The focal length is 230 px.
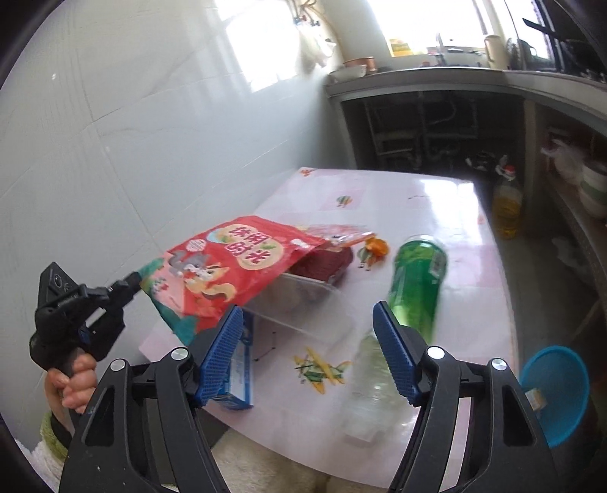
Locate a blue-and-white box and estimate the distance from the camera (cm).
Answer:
(237, 376), 23.2 cm

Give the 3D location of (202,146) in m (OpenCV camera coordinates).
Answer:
(-0.279, -0.267, 0.514)

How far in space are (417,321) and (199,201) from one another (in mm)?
542

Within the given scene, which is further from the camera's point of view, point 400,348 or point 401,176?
point 401,176

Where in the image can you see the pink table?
(436, 197)

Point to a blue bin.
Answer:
(554, 394)

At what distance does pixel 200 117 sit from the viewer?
0.492 meters

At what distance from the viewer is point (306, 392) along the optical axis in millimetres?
220

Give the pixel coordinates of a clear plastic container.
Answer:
(304, 303)

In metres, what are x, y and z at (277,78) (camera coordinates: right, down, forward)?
(-0.127, -0.659, 0.714)

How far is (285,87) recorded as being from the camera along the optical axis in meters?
0.759

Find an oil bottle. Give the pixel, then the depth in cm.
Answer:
(507,207), 75.7 cm

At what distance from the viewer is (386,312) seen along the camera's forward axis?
0.334 ft

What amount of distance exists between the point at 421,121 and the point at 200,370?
157.9 cm

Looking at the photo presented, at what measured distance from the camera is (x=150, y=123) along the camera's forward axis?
37.9 cm

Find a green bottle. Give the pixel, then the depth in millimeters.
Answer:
(417, 281), 218 millimeters

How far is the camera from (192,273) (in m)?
0.214

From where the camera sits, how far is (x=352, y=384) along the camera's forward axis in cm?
21.4

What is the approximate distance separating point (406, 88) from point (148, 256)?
1222mm

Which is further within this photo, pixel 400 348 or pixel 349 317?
pixel 349 317

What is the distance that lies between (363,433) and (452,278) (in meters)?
0.225

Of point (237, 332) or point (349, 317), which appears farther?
point (349, 317)

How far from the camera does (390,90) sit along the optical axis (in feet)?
2.951
